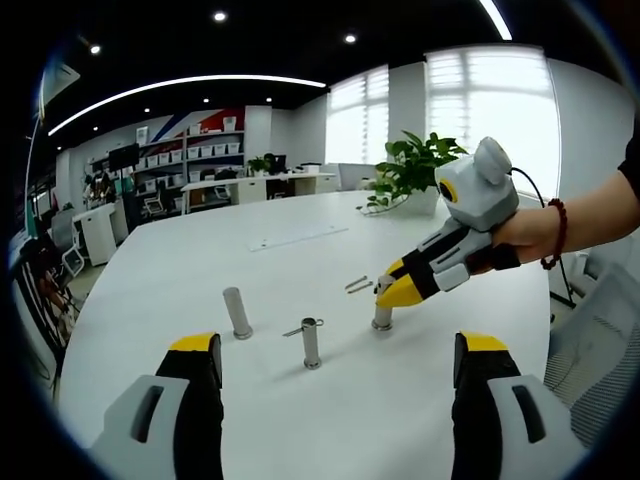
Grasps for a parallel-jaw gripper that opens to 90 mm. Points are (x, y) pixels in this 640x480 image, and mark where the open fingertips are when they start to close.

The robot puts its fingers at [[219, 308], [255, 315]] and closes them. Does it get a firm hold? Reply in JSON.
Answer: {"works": true}

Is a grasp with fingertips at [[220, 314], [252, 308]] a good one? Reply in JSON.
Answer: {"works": true}

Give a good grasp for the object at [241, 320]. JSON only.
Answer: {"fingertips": [[220, 316], [253, 308]]}

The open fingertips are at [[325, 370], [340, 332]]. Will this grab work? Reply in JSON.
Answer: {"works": false, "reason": "slips"}

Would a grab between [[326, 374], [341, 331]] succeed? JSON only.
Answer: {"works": false, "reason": "misses"}

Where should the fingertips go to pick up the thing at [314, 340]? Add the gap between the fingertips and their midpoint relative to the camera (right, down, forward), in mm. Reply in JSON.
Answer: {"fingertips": [[291, 345], [328, 343]], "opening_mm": 36, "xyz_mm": [-22, 97, 185]}

